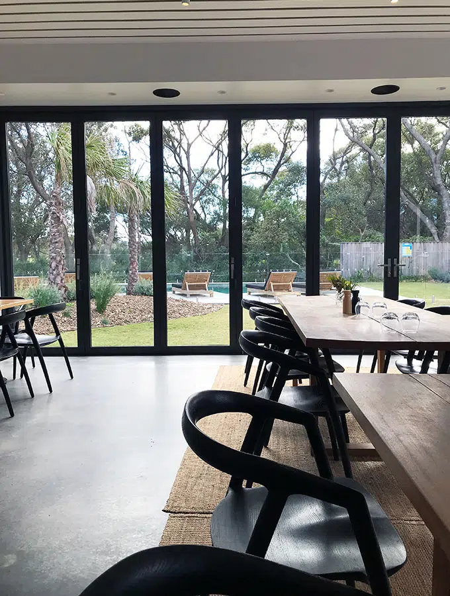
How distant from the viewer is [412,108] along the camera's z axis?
642cm

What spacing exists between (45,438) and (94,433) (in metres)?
0.35

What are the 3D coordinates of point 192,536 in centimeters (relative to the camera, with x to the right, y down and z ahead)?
(-15, 109, 228)

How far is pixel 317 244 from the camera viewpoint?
6688mm

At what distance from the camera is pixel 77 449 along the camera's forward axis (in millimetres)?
3410

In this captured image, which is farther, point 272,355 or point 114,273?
point 114,273

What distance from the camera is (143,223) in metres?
6.75

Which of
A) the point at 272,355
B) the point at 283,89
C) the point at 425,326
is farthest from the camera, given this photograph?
the point at 283,89

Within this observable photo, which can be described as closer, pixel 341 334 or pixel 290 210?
pixel 341 334

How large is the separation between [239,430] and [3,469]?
1599 mm

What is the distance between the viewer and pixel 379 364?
160 inches

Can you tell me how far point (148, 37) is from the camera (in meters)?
5.29

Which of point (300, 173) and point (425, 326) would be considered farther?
point (300, 173)

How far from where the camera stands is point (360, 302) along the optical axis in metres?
3.83

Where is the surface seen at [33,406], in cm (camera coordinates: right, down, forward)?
(-170, 96, 439)

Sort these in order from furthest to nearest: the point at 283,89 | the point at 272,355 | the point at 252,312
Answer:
the point at 283,89
the point at 252,312
the point at 272,355

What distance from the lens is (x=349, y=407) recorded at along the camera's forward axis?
156 cm

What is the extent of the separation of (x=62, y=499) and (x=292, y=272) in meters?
4.68

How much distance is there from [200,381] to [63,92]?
3753 mm

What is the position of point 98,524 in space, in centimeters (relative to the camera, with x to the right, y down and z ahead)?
(-62, 111, 244)

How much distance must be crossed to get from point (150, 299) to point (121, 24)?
330cm

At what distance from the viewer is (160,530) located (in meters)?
2.36

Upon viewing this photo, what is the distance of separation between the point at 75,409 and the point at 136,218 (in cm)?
319
